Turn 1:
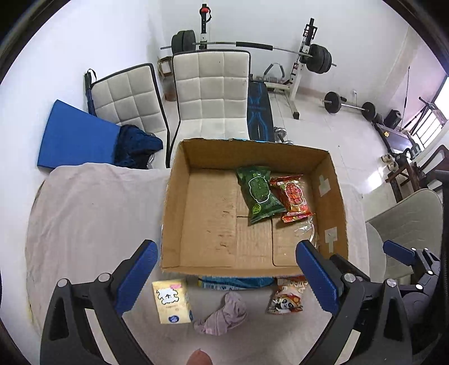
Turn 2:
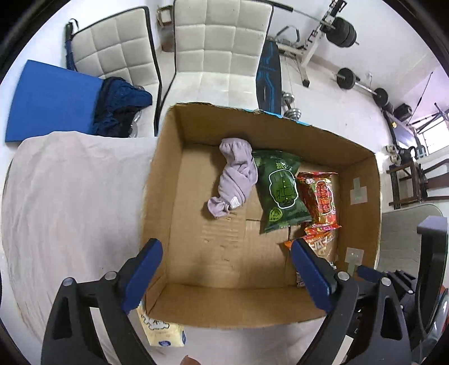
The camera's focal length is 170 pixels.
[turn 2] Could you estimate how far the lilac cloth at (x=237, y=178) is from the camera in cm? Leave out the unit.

24.2

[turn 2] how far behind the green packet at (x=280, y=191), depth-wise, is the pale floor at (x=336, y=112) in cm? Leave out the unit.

100.7

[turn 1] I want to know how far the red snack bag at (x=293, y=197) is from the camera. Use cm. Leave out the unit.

36.2

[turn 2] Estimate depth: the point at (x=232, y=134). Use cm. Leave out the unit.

24.0

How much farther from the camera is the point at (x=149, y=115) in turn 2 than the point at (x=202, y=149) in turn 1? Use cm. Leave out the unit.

26.0

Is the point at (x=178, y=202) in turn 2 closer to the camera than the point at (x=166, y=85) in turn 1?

Yes

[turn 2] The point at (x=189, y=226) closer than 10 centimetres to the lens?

No

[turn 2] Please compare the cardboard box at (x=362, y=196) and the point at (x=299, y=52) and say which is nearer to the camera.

cardboard box at (x=362, y=196)

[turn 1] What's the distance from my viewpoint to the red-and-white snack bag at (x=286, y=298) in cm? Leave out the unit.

28.8

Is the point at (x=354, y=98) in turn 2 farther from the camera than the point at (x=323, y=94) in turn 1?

No

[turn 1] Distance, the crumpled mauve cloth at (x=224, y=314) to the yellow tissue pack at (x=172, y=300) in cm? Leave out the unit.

10.2

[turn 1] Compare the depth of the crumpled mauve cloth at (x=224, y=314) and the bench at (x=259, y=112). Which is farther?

bench

